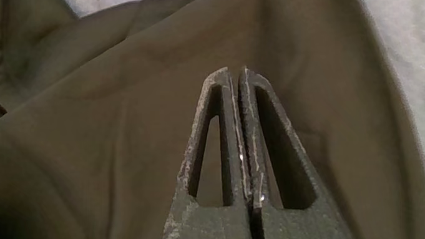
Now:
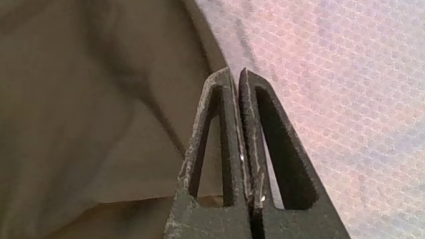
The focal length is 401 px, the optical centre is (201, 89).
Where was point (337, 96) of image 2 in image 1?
out of view
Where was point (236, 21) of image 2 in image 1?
[424, 87]
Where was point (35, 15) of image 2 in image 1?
[207, 51]
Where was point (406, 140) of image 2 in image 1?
out of view
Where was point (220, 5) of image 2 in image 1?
[407, 66]
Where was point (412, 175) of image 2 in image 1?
out of view
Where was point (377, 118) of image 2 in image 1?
out of view
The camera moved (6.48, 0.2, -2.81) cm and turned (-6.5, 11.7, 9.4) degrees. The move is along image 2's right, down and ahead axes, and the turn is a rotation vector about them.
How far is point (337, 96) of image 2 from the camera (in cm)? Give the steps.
Same point in image 1: out of view, so can't triangulate
Estimated depth ≈ 32.1 cm
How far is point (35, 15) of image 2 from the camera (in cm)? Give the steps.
Same point in image 1: (207, 51)
Lens distortion: small
With the camera's turn undone = (207, 51) rotated by (6.5, -11.7, -9.4) degrees = (113, 10)
Parallax in x = 113 - 35 = 78 px
Pixels from centre = 113 - 201 = -88 px
Depth = (focal length * move right - pixels from centre * move ahead) / parallax = (401 * 6.48 - (-88) * (-2.81)) / 78 = (2598.48 - 247.28) / 78 = 2351.2 / 78 = 30.1 cm
